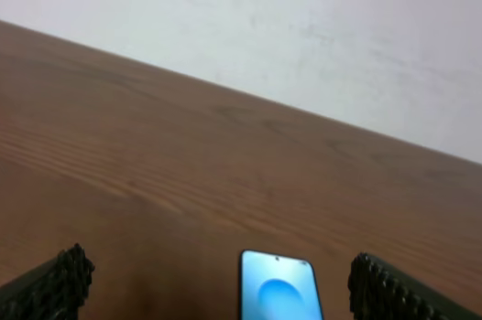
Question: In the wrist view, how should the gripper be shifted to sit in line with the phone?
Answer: 5.3 cm right / 14.7 cm down.

